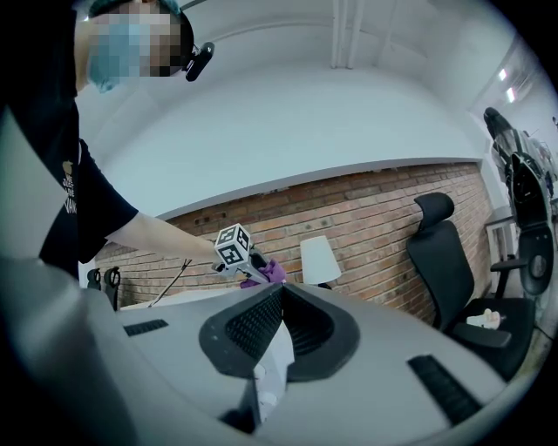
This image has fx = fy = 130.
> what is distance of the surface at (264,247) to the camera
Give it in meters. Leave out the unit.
0.666
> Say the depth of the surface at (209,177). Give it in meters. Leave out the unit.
0.642
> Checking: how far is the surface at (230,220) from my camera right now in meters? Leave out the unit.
0.720
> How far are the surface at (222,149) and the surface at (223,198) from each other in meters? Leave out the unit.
0.305
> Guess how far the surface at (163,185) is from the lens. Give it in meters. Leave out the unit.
0.680
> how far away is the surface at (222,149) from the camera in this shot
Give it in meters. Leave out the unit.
0.683
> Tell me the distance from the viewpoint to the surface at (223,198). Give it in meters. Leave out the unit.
0.654
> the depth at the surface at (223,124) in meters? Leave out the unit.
0.748
